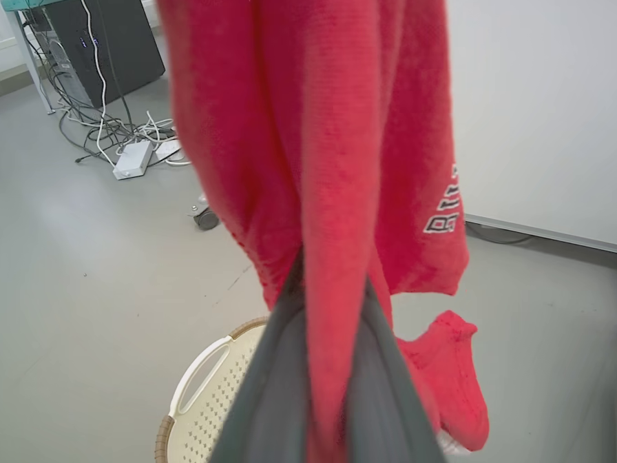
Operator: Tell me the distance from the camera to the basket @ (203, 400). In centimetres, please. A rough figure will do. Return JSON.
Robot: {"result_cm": 45}
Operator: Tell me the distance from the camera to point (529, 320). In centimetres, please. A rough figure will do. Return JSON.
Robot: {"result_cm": 60}
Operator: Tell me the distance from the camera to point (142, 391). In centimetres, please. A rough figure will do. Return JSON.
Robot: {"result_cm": 60}
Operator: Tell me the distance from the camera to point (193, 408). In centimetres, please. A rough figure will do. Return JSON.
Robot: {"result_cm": 44}
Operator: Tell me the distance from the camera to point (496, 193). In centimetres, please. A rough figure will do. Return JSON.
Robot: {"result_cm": 65}
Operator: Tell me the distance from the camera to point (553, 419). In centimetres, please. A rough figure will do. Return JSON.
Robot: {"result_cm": 48}
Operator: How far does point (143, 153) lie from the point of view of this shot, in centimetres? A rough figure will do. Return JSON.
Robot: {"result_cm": 123}
